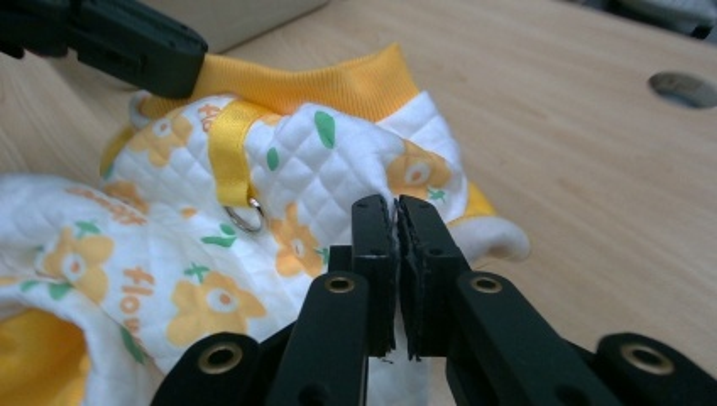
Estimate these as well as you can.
Which of these two is further from the camera: point 699,247, point 178,82?

Point 699,247

Which of these two is further from the camera: point 281,126, point 575,217?

Point 575,217

Which of these two is further from the camera: point 481,186, point 34,32?

Point 481,186

